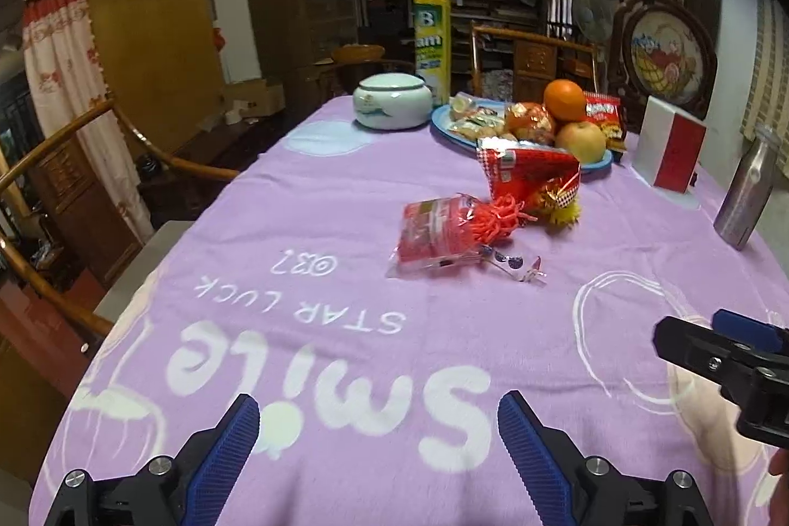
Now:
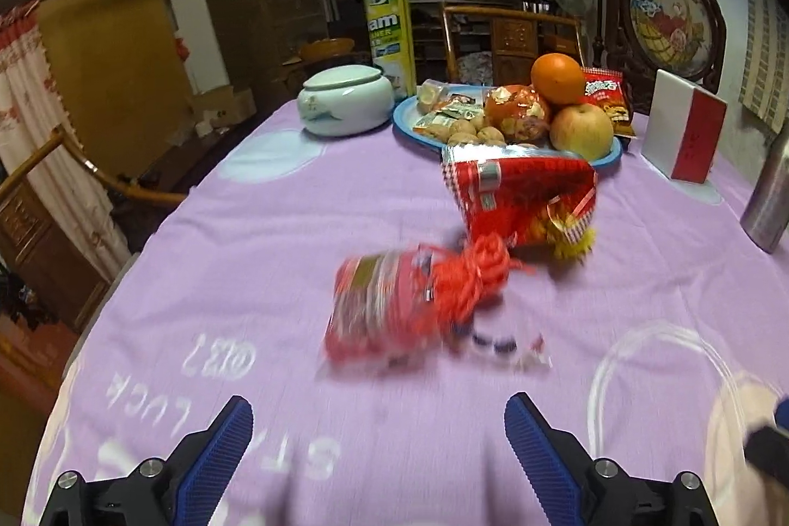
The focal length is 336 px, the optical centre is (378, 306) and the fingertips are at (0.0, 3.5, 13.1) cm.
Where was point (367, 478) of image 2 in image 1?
[424, 337]
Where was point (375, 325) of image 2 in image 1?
[435, 235]
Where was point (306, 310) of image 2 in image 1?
[374, 237]
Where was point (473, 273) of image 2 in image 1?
[495, 216]
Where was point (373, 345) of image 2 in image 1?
[432, 248]
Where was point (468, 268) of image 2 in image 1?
[492, 212]
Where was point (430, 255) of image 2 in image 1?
[470, 200]
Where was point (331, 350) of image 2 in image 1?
[402, 251]
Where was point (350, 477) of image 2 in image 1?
[412, 336]
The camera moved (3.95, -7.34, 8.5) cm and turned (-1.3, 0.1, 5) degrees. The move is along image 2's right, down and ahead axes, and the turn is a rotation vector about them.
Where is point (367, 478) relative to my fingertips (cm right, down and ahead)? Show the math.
In image 1: (424, 337)
Lens distortion: too large to triangulate
Depth ≈ 15.1 cm
Right of the camera ≈ -0.6 cm
Down from the camera ≈ 8.6 cm
From the fingertips = (right, down, depth) - fingertips = (-0.6, 8.6, 15.1) - (0.0, 3.5, 13.1) = (-0.6, 5.1, 2.0) cm
Between the fingers? no
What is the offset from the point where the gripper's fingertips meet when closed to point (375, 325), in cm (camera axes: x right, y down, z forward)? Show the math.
In image 1: (435, 235)
Lens distortion: small
With the camera's turn undone = (435, 235) rotated by (1.3, -0.1, -5) degrees = (428, 222)
Disparity in y = 222 - 325 = -103 px
Pixels from centre = 222 - 306 = -84 px
Depth = (focal length * move down - pixels from centre * move ahead) / disparity = (336 * (-7.34) - (-84) * 8.5) / (-103) = (-2466.24 - (-714)) / (-103) = -1752.24 / (-103) = 17.0 cm
Right of the camera = (x - centre x) * depth / focal length = (375 - 378) * 17.0 / 336 = -0.2 cm
Down from the camera = (y - centre y) * depth / focal length = (325 - 306) * 17.0 / 336 = 1.0 cm
From the fingertips = (right, down, depth) - fingertips = (-0.2, 1.0, 17.0) - (0.0, 3.5, 13.1) = (-0.2, -2.5, 3.9) cm
Between the fingers? no
